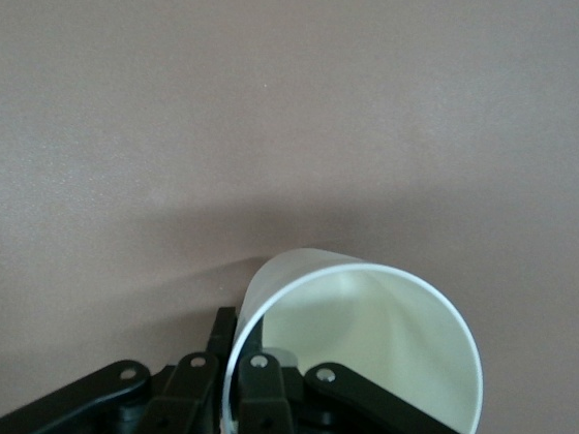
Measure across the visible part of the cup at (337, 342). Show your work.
Physical size ≈ 7.8 cm
Endpoints: (233, 343), (473, 342)
Apparent size = sqrt((473 - 233)^2 + (343 - 342)^2) = 240 px
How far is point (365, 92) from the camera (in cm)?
22.5
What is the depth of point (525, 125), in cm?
24.0
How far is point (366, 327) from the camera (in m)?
0.19
